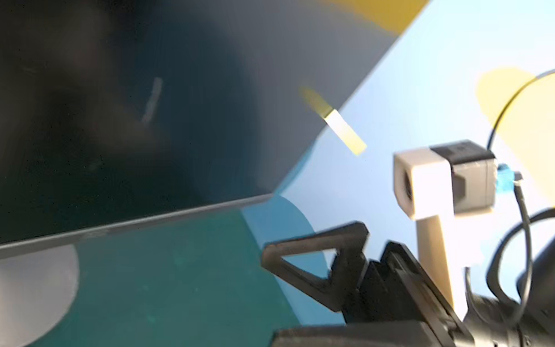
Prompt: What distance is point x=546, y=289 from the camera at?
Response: 0.246 metres.

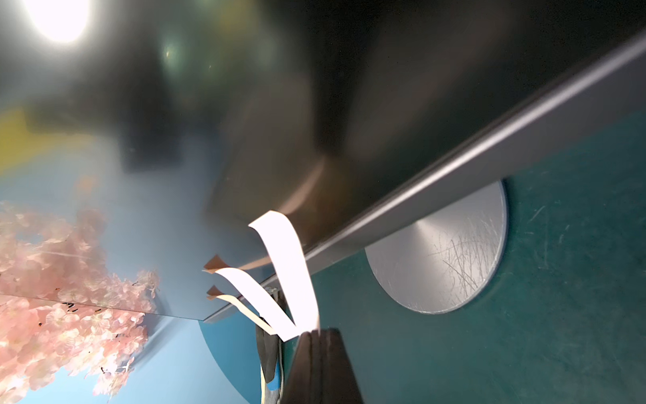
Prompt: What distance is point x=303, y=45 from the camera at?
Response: 0.060 metres.

